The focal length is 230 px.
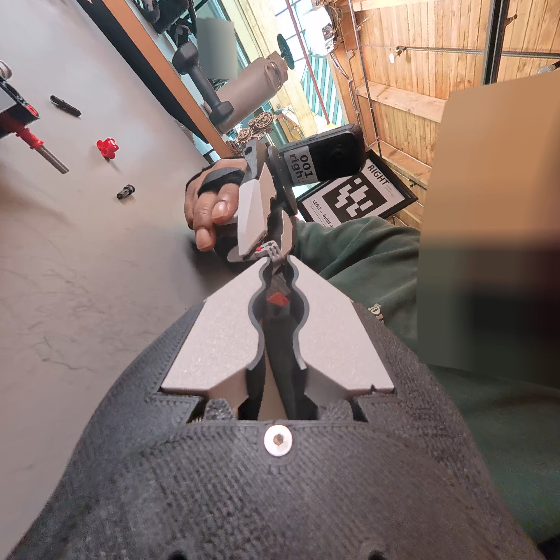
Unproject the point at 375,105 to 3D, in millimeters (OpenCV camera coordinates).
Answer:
(1894, -3456, 4644)

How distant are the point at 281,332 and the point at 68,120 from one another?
295 millimetres

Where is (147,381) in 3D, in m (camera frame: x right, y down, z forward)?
(-0.037, 0.028, 0.066)

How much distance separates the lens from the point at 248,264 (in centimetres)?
33.1

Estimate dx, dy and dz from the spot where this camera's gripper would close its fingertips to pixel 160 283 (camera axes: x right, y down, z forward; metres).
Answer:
(-0.096, 0.017, 0.036)

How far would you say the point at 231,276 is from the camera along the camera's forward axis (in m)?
0.330

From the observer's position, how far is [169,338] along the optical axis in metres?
0.079

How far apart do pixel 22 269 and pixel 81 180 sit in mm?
98

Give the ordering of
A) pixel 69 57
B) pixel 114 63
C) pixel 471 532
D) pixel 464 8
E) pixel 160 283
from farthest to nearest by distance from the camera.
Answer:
pixel 464 8, pixel 114 63, pixel 69 57, pixel 160 283, pixel 471 532

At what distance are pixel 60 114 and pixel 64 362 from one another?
0.213 m

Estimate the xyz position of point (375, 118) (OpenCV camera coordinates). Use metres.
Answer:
(2.007, -3.392, 4.936)

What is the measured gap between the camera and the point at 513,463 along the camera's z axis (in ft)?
0.635

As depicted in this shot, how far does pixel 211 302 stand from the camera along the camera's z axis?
3.74 inches

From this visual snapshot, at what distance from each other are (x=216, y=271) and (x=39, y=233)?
0.581 ft

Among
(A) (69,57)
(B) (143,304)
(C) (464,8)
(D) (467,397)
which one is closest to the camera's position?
(B) (143,304)

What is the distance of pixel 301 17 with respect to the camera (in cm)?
417.7

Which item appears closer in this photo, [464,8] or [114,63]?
[114,63]

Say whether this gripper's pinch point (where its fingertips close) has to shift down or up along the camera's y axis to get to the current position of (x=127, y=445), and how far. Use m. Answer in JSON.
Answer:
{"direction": "down", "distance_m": 0.051}

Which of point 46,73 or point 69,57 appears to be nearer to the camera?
point 46,73

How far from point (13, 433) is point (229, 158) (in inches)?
9.49

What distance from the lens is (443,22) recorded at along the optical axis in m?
2.691

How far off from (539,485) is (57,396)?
323mm

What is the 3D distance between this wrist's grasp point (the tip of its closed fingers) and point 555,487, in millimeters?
272

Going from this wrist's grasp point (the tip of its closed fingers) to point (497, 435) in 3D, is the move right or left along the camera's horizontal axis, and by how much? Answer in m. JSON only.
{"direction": "right", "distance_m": 0.192}

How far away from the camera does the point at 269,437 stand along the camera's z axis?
51 mm

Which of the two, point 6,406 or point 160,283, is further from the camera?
point 160,283

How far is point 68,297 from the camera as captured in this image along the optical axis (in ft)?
0.394
